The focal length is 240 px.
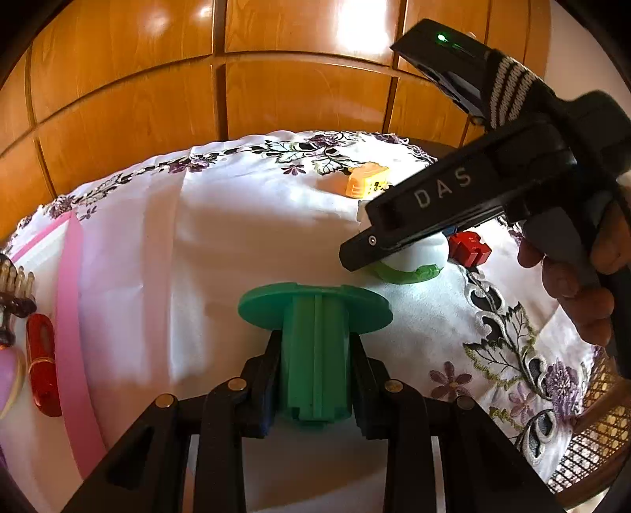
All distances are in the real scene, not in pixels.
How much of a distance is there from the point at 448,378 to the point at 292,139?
37.1 cm

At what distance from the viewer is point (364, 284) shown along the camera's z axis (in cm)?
15.7

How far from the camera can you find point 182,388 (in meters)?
0.098

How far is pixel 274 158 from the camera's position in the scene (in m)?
0.287

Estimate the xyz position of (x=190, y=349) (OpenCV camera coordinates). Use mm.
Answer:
(-66, 39, 114)

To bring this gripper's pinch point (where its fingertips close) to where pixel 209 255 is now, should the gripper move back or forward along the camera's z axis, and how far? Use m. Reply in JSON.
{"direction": "forward", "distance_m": 0.032}

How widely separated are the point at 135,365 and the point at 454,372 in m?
0.179

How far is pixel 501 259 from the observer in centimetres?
19.2

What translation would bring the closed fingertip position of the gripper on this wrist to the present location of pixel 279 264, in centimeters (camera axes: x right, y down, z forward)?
(-2.3, -4.3, 3.4)

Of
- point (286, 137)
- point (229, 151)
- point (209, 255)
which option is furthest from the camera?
point (286, 137)

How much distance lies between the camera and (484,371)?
11.3 cm

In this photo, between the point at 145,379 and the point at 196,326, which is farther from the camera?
the point at 196,326

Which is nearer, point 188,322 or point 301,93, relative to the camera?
point 188,322

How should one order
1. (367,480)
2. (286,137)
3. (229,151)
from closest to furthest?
1. (367,480)
2. (229,151)
3. (286,137)

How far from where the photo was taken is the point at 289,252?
6.83 inches

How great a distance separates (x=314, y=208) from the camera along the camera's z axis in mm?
215

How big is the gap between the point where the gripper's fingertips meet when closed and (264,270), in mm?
58

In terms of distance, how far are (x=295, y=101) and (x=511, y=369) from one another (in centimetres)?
51.3

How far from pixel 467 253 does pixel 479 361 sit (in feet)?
0.305

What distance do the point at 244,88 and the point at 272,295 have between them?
0.427m

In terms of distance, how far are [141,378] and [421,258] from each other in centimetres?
17.0

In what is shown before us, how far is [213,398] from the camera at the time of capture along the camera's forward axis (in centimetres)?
6.5

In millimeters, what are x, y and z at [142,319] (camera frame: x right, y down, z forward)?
(-104, 27, 120)

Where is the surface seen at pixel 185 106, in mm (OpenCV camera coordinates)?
(-224, -296, 301)

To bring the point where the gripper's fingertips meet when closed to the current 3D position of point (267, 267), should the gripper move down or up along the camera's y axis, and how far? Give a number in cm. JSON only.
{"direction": "up", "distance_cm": 4.1}

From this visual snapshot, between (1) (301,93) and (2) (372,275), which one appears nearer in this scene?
(2) (372,275)

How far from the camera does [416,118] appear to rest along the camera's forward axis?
50.9 cm
